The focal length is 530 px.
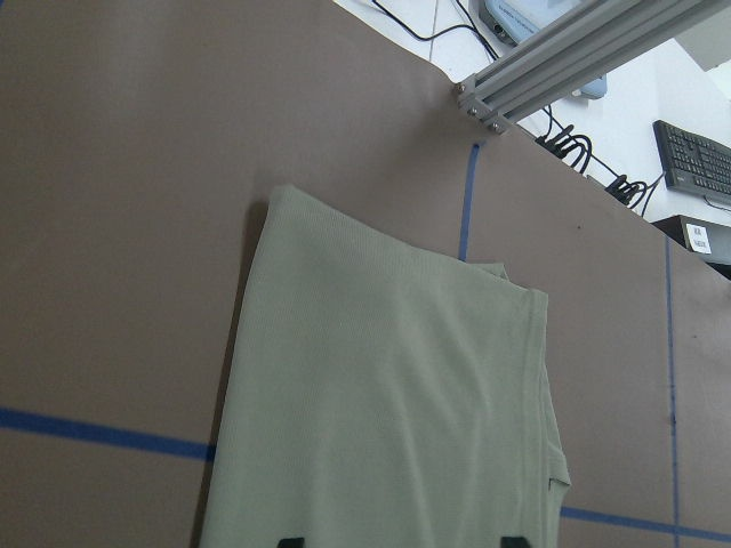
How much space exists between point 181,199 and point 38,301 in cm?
10.6

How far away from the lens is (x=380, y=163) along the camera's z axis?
0.466m

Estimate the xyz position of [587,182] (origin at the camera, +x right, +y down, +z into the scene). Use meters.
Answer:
(0.282, -0.121, 0.676)

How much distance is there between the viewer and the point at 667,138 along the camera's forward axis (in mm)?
1068

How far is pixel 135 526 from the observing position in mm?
291

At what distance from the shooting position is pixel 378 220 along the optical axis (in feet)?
1.475

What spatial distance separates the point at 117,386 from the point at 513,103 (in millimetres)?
433

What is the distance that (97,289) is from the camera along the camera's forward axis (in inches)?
12.14

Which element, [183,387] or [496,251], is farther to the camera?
[496,251]

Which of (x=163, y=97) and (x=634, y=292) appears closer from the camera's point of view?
(x=163, y=97)

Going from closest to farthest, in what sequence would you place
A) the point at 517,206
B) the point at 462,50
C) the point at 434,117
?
1. the point at 434,117
2. the point at 517,206
3. the point at 462,50

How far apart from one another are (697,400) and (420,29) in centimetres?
63.1

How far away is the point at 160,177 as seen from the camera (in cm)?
34.6

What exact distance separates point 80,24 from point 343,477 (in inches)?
13.62

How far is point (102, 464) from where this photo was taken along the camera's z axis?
290mm

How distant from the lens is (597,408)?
1.881ft

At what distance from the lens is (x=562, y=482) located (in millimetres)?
507

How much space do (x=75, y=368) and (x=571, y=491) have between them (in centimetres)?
45.4

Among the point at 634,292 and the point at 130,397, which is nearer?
the point at 130,397

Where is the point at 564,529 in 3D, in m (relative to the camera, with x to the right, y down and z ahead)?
(0.189, 0.241, 0.506)

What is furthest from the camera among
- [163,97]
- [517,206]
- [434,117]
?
[517,206]

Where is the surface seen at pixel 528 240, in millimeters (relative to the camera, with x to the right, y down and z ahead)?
(174, -40, 571)

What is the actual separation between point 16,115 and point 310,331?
0.223 m
